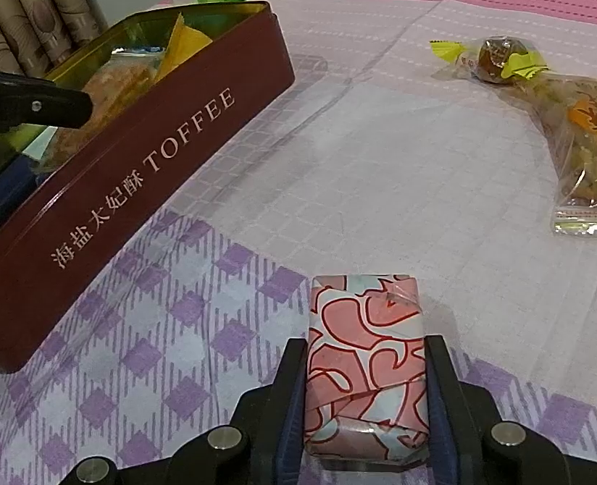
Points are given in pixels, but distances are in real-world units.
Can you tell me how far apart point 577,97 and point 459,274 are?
95 mm

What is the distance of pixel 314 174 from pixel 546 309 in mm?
113

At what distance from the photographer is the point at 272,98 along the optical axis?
0.813 feet

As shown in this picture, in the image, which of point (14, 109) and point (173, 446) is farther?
point (14, 109)

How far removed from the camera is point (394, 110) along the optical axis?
8.31 inches

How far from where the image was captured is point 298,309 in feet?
0.495

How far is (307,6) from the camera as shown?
0.347 meters

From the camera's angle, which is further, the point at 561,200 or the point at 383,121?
the point at 383,121

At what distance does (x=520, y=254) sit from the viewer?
0.455 ft

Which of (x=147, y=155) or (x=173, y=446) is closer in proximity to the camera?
(x=173, y=446)

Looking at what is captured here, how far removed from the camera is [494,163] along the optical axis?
0.557 ft

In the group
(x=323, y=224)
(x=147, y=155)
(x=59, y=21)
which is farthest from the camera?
(x=59, y=21)

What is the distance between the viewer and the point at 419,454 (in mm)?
96

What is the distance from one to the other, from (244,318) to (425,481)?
82mm

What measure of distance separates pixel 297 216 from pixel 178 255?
0.053m

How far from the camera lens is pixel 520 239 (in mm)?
142

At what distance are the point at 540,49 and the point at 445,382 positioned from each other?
22.2 cm

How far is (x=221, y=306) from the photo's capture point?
16.1 centimetres

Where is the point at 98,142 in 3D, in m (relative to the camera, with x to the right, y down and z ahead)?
(-0.087, -0.042, 0.177)

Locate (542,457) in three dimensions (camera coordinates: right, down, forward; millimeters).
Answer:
(42, 39, 64)

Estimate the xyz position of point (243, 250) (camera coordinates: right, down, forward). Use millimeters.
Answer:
(-22, 3, 176)

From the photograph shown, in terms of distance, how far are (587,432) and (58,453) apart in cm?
17.8

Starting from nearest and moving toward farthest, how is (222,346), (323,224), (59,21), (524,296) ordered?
(524,296), (222,346), (323,224), (59,21)
